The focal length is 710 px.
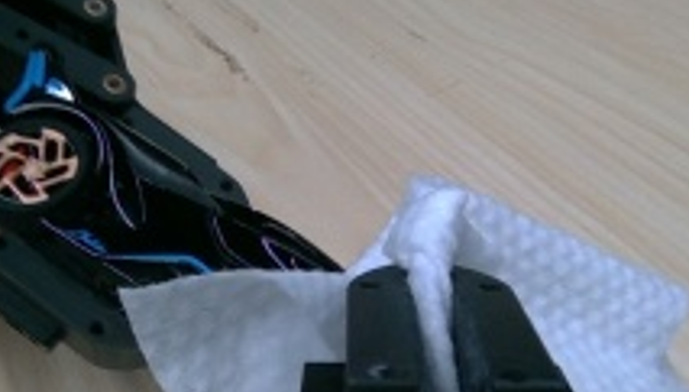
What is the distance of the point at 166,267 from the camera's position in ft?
0.50

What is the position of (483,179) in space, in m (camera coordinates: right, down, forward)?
(0.050, -0.005, 0.256)

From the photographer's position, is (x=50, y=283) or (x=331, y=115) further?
(x=331, y=115)

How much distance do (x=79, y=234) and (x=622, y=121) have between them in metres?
0.21

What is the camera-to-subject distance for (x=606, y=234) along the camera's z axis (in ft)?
0.76

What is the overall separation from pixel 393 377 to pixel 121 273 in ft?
0.30

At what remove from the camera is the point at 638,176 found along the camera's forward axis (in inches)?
9.88

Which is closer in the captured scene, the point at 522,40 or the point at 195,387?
the point at 195,387

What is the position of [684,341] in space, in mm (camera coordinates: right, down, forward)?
(97, 42, 196)

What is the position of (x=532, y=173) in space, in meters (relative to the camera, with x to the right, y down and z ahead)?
(0.068, -0.008, 0.256)

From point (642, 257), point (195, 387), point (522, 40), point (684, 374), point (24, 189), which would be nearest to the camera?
point (195, 387)

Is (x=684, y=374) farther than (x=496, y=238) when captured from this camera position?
Yes

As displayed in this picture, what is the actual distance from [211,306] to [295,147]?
0.18 m

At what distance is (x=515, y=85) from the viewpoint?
30.0 cm

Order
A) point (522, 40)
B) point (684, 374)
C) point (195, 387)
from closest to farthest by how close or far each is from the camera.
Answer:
point (195, 387)
point (684, 374)
point (522, 40)

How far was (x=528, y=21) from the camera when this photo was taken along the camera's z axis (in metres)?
0.34

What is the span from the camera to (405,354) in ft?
0.24

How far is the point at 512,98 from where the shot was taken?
293 millimetres

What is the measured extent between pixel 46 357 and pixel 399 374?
17.0cm

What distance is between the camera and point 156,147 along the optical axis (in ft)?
0.54

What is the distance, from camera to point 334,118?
0.960ft

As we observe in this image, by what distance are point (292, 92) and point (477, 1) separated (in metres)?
0.11

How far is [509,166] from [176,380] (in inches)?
7.34
